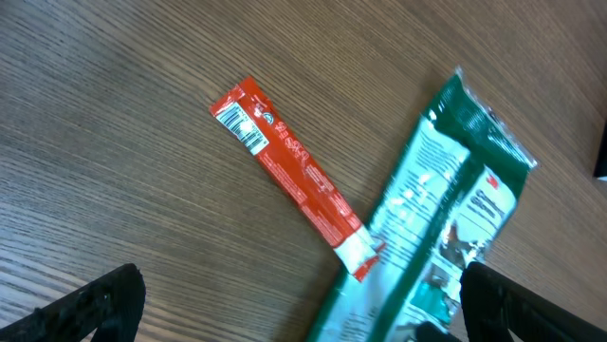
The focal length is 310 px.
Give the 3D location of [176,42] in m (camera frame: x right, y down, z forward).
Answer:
(-0.074, -0.075, 0.178)

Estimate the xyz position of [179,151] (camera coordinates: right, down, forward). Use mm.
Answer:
(-75, -12, 185)

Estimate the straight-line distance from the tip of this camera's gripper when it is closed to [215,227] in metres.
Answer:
0.117

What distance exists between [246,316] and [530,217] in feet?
0.968

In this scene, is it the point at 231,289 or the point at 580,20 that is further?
the point at 580,20

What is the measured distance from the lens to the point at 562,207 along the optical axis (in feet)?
1.085

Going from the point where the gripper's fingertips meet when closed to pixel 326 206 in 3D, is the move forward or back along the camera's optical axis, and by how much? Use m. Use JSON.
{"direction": "forward", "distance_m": 0.119}

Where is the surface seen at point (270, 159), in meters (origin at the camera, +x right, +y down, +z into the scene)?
(-0.022, -0.008, 0.198)

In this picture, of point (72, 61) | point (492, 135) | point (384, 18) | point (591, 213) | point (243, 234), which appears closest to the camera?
point (72, 61)

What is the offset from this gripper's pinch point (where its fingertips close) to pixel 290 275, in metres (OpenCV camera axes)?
(-0.009, 0.041, 0.126)

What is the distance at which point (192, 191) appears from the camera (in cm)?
19.0

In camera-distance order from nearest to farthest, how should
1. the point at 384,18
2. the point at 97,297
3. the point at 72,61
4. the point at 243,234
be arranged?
the point at 97,297, the point at 72,61, the point at 243,234, the point at 384,18

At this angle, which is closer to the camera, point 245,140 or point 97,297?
point 97,297

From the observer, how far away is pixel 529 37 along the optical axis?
285 millimetres

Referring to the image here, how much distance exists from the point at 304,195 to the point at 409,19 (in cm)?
15.7

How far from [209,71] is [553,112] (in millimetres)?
334

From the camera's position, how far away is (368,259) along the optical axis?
23.8cm

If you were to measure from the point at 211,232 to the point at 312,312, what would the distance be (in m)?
0.099

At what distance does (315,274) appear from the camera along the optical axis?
0.228m

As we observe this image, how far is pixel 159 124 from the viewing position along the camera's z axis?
17.9cm

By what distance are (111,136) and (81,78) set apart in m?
0.033

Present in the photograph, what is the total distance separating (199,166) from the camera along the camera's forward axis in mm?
190

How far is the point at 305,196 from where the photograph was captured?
20.9cm

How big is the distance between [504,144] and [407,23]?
14.3 cm

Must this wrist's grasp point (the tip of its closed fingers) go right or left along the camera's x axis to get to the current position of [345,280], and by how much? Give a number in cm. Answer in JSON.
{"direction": "right", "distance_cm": 3.2}

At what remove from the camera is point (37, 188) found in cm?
16.2

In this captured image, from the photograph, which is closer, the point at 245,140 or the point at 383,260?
the point at 245,140
